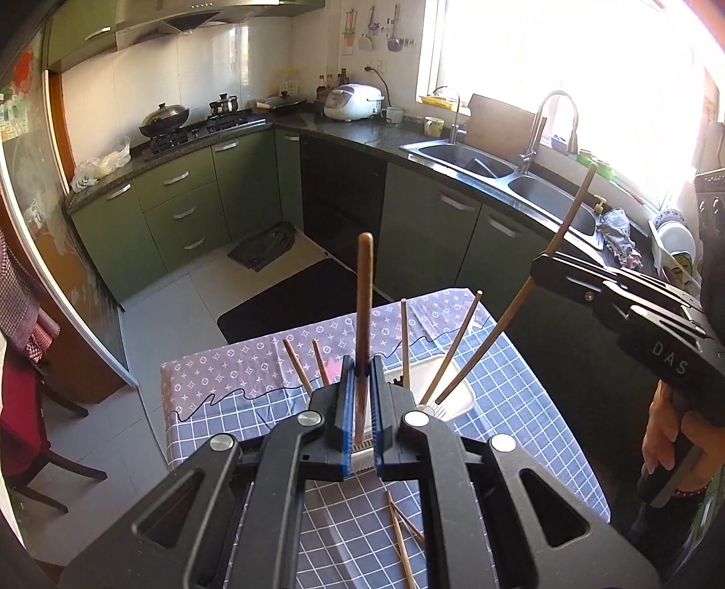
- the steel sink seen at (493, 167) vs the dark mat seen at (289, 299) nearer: steel sink
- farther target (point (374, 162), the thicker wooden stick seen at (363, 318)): point (374, 162)
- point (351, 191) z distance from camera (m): 1.199
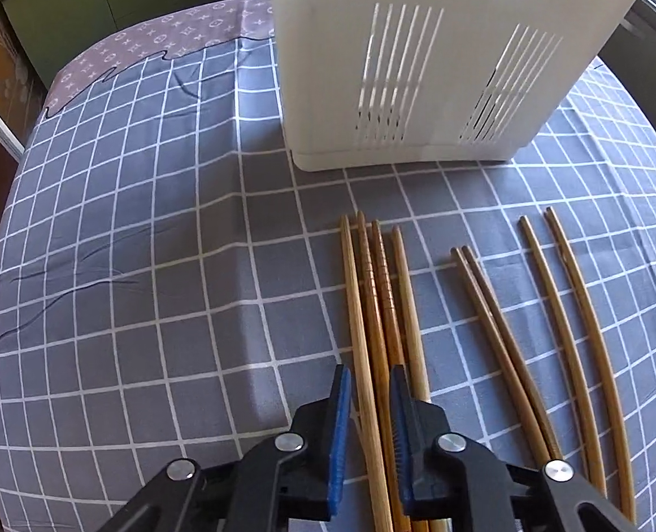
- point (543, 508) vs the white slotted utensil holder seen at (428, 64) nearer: point (543, 508)
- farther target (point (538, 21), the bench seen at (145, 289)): bench seen at (145, 289)
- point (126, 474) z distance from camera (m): 0.118
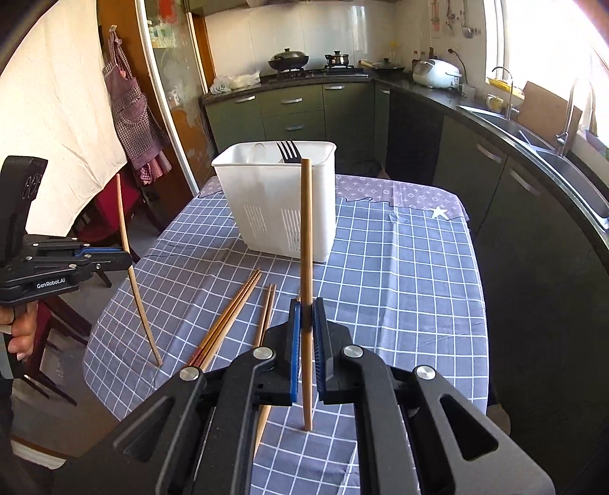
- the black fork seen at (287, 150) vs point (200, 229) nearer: black fork seen at (287, 150)
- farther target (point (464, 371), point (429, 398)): point (464, 371)
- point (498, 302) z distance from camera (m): 0.632
